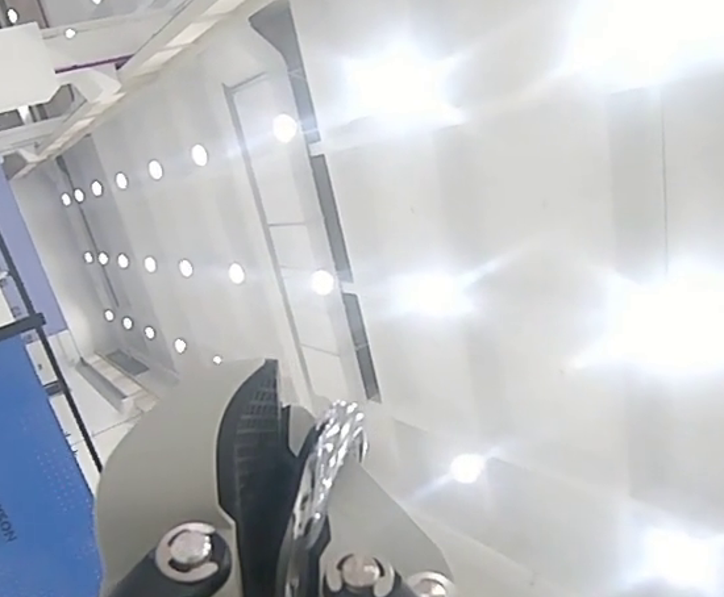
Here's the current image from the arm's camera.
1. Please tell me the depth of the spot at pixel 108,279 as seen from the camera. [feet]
Roughly 32.6 ft
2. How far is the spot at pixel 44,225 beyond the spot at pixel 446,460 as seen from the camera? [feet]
Roughly 8.3 ft
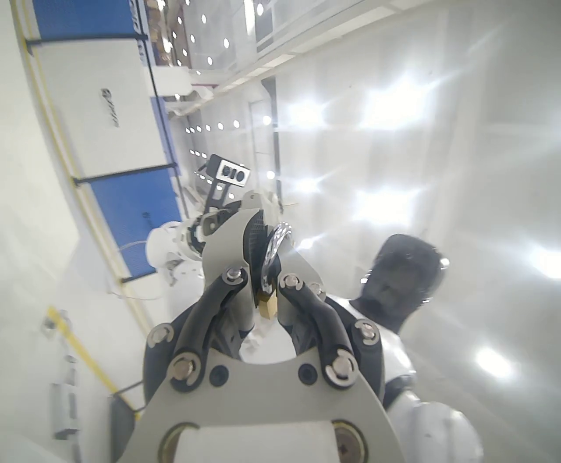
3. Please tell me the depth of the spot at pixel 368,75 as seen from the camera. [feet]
Roughly 13.4 ft
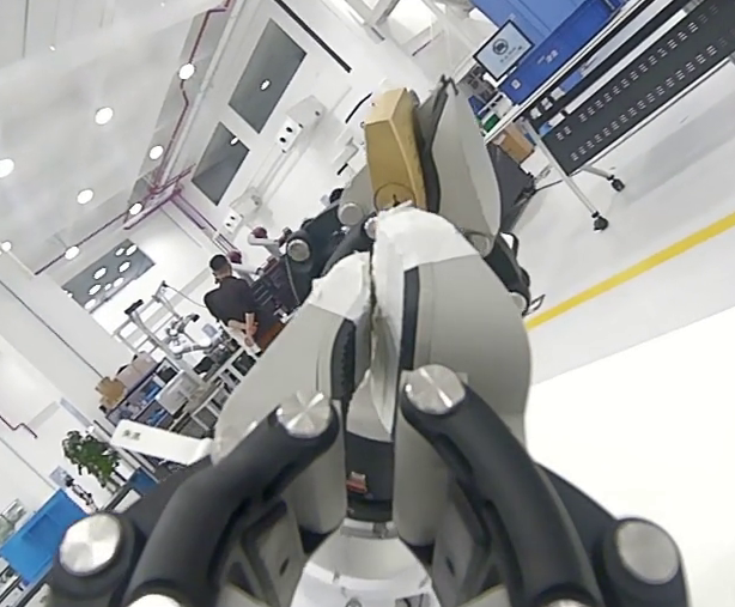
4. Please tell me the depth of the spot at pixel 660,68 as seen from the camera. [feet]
Roughly 8.0 ft
